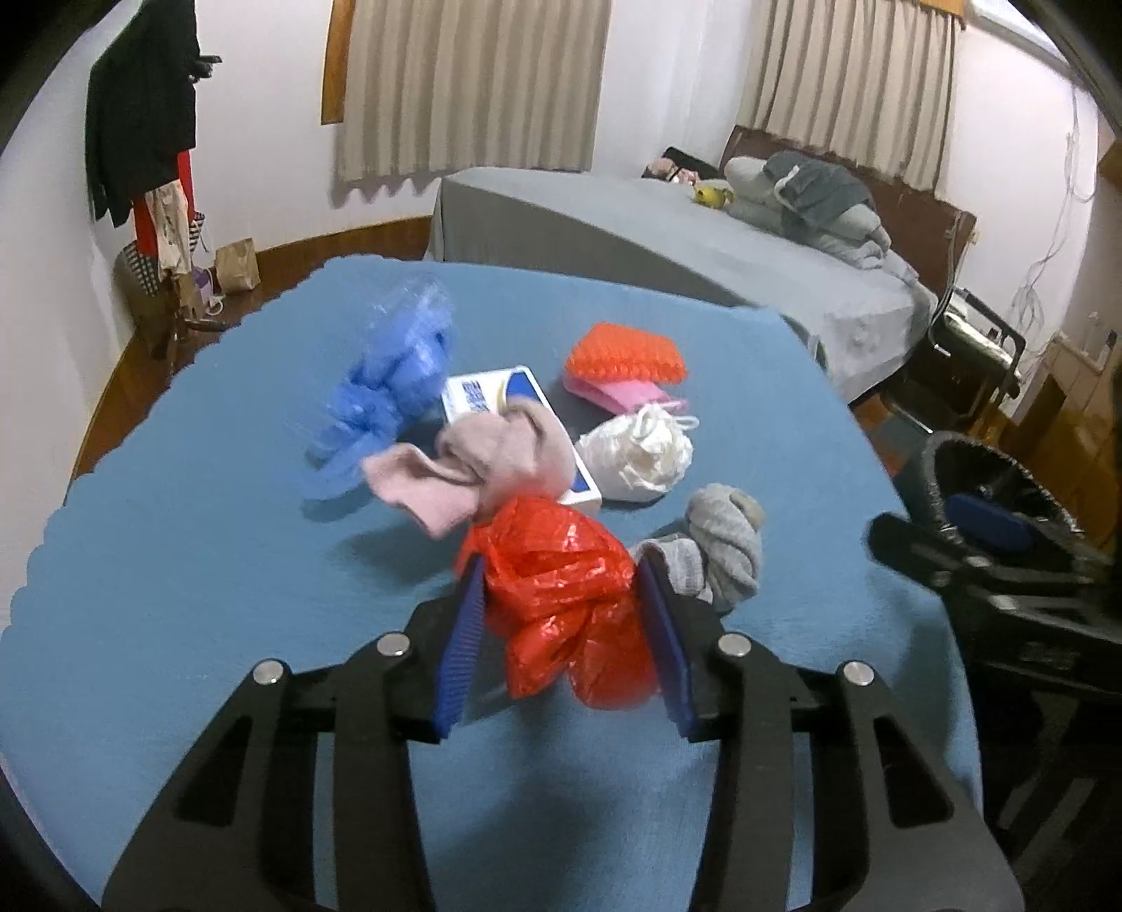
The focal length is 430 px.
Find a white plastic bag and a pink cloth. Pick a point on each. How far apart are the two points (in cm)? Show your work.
White plastic bag: at (639, 450), depth ≈ 19.6 cm
Pink cloth: at (484, 457), depth ≈ 14.0 cm
Difference in the image plane ≈ 6.1 cm
Depth difference = 19.6 - 14.0 = 5.6 cm
Total distance = sqrt(difference in the image plane^2 + depth difference^2) = sqrt(6.1^2 + 5.6^2) = 8.3 cm
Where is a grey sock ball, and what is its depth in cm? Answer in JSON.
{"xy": [723, 548], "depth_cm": 15.4}
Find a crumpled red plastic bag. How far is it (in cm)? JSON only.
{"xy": [562, 597], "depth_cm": 11.3}
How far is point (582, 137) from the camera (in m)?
2.19
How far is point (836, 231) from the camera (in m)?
1.30
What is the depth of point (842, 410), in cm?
32.7
